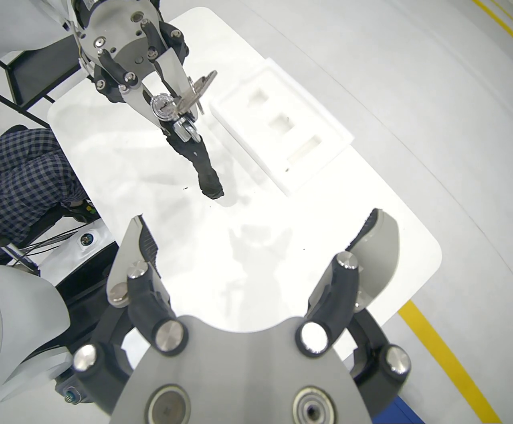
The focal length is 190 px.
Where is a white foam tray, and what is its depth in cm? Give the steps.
Position in the image: (278, 123)
Opposite edges: (247, 152), (310, 95)
Size in pixels = sqrt((310 - 247)^2 + (152 - 95)^2) = 85 px
True size ≈ 21.3 cm
Depth = focal length * true size / size in pixels = 190 * 21.3 / 85 = 47.6 cm
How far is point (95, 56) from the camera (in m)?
0.151
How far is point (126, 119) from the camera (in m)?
0.505
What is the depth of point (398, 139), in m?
1.109
